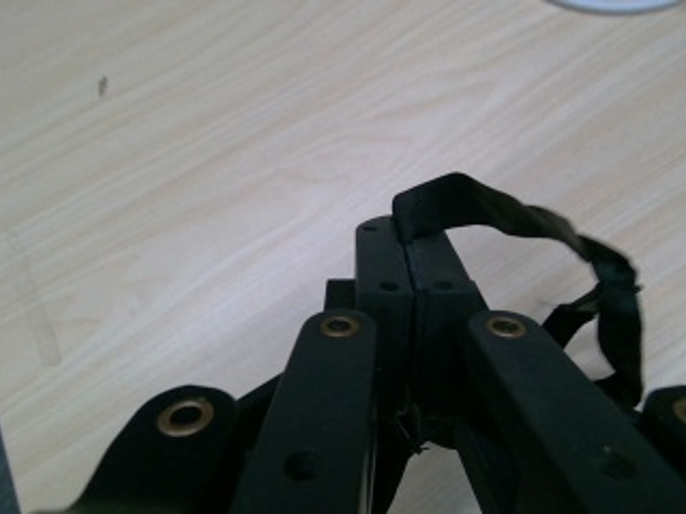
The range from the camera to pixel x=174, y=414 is 2.5 inches.
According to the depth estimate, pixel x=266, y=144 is 10.1 inches from the camera.
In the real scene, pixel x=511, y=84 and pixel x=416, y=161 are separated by 2.8 inches, point to point.
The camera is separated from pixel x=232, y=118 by 10.5 inches.
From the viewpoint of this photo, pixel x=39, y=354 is 9.0 inches away.
